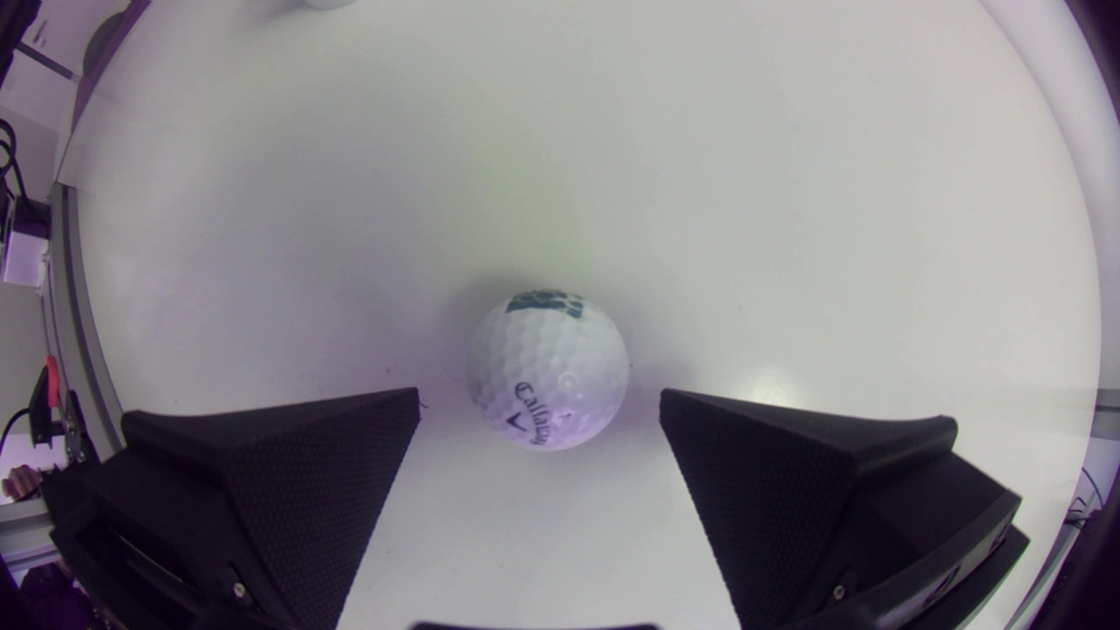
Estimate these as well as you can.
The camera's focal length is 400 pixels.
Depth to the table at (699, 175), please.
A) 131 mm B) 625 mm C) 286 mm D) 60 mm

A

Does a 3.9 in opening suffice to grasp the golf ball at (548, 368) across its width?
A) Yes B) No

A

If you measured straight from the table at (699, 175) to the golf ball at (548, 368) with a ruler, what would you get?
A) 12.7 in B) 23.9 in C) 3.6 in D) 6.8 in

C

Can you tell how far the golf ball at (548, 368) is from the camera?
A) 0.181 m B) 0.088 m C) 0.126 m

B

